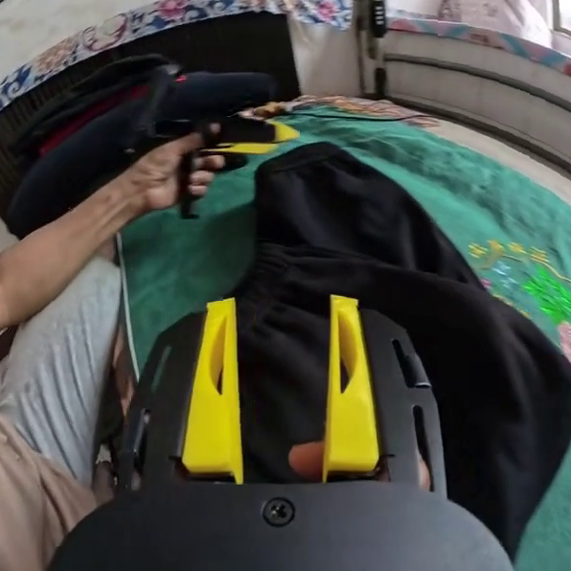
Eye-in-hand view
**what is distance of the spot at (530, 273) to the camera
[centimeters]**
Looks like 38.7 centimeters.

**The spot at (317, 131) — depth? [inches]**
37.9 inches.

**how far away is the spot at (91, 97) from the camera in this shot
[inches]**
Depth: 19.6 inches.

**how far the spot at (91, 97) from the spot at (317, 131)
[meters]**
That's roughly 0.783 meters.

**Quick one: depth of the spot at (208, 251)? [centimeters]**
Looks like 53.9 centimeters.

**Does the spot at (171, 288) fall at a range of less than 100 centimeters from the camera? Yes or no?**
Yes

